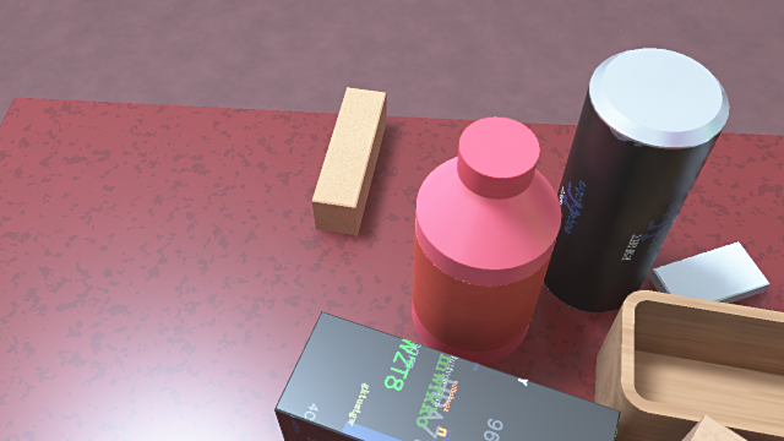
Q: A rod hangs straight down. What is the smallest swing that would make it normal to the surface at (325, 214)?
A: around 90 deg
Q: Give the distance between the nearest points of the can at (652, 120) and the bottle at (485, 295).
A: around 0.010 metres
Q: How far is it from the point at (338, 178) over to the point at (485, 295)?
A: around 0.123 metres
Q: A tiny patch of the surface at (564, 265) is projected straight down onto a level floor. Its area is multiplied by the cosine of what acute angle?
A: around 90 deg
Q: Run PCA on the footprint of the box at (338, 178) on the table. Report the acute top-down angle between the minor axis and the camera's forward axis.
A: around 80 deg
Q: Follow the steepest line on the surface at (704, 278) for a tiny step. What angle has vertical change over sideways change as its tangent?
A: around 0 deg
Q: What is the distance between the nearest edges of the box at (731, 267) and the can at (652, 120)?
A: around 0.005 metres
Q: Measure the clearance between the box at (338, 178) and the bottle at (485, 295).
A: around 0.044 metres
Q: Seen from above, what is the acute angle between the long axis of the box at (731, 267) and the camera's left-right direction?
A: around 19 deg
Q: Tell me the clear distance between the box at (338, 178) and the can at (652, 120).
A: around 0.098 metres
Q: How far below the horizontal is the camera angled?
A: around 54 deg
